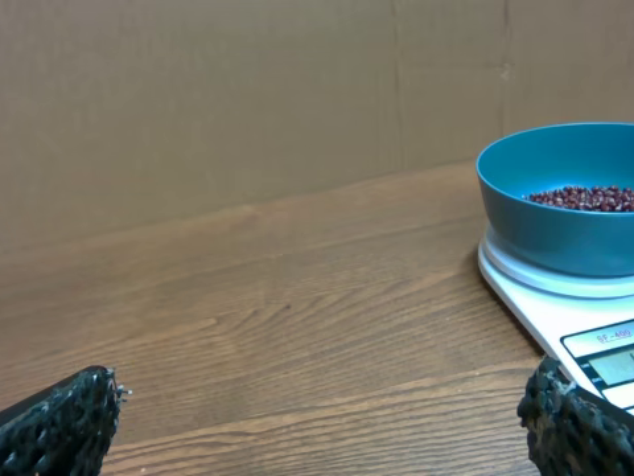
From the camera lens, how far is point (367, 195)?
578 millimetres

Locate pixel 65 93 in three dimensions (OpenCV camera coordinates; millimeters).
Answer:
(-311, -179, 536)

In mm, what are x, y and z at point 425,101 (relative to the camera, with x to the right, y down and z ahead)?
(148, -186, 578)

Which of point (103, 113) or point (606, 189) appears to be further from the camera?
point (103, 113)

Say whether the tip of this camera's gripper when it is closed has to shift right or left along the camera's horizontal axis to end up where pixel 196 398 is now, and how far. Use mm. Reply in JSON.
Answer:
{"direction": "left", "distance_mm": 91}

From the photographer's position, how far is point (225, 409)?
0.306m

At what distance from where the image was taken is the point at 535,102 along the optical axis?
0.591 m

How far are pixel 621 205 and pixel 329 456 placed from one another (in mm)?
301

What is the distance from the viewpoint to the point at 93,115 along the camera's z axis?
0.551 m

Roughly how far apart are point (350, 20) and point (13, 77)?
41.4cm

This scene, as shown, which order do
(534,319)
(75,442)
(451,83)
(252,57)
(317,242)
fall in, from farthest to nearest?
(451,83), (252,57), (317,242), (534,319), (75,442)

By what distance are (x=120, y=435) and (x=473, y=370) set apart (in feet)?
0.826

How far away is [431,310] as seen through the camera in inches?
14.12

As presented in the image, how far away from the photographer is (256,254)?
491 millimetres

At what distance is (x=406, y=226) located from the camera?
48.6 cm

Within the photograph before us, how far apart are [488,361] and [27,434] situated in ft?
0.957

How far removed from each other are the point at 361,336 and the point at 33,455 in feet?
0.948

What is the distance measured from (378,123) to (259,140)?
0.164m

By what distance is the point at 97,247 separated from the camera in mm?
581

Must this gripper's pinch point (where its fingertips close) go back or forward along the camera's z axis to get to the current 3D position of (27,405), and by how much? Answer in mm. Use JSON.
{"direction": "back", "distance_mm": 22}

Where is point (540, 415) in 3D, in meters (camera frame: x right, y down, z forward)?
(0.049, 0.039, 0.091)

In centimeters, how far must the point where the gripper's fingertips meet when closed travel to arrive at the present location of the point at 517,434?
21.1

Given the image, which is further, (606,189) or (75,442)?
(606,189)

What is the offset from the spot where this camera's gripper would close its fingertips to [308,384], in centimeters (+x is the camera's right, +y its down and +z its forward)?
(-0.8, 7.2, 21.8)

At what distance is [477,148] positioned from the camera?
2.020 feet

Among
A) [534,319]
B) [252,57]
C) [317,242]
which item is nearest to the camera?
[534,319]
